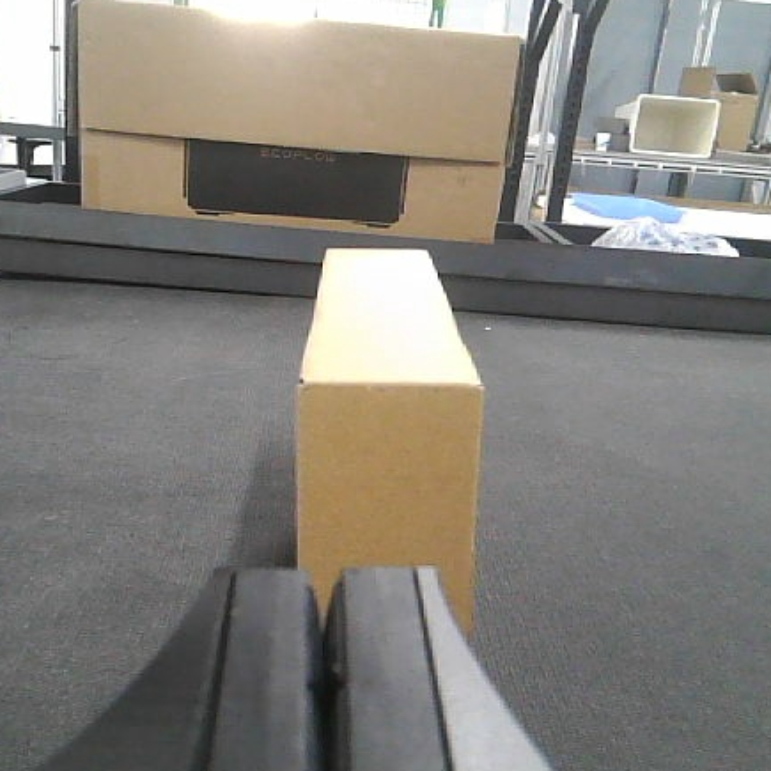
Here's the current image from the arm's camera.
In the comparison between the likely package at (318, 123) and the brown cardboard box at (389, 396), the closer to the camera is the brown cardboard box.
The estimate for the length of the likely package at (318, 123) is 18 inches.
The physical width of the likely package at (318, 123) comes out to 8 inches.
